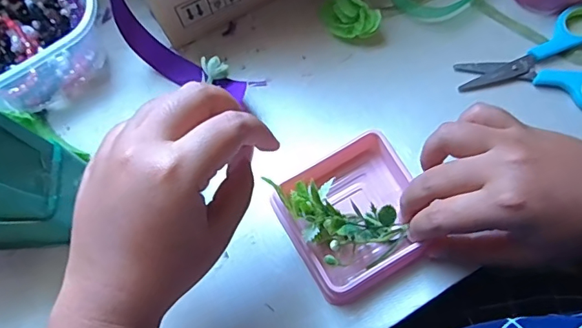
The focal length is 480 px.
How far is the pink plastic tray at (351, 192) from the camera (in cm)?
32.1
